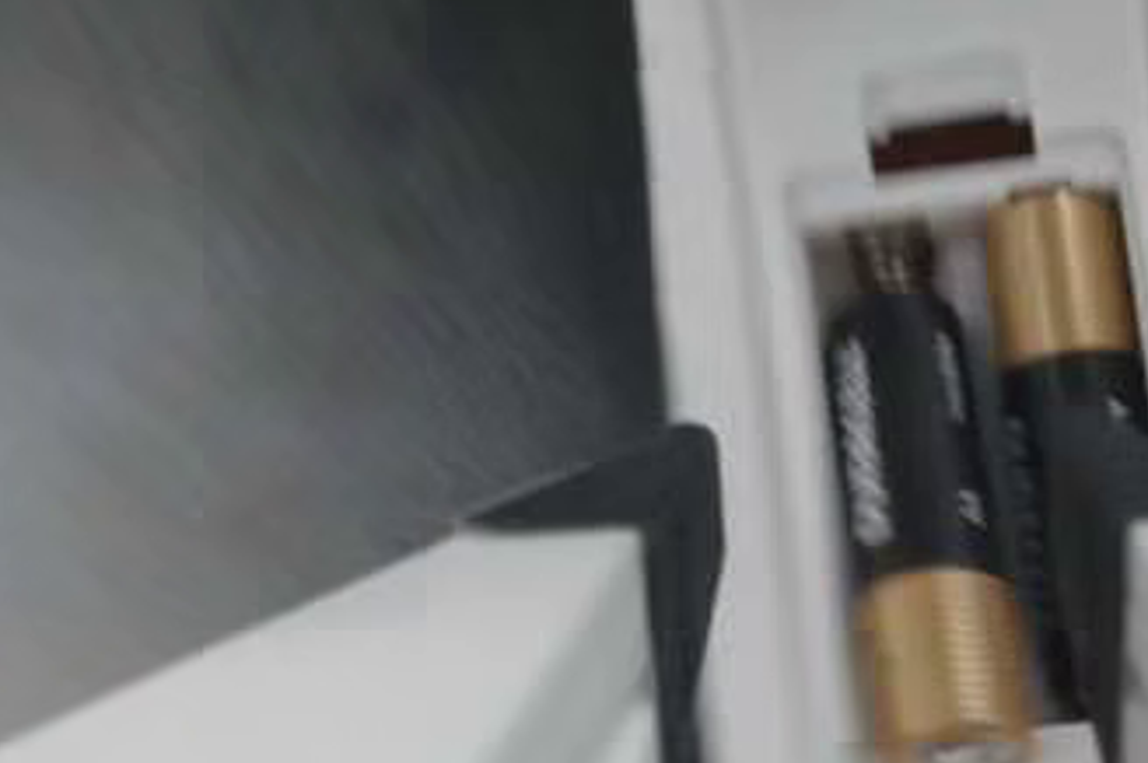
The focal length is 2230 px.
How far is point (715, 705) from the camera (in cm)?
22.7
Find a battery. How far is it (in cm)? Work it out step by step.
Pixel: (939, 645)
Edges: (846, 522), (991, 500)
Size in the image = sqrt((991 - 846)^2 + (522 - 500)^2) = 147 px
Real size: about 1.4 cm
Depth = focal length * real size / size in the image = 2230 * 1.4 / 147 = 21.2 cm
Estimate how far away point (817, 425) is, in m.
0.21
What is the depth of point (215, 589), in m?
0.24
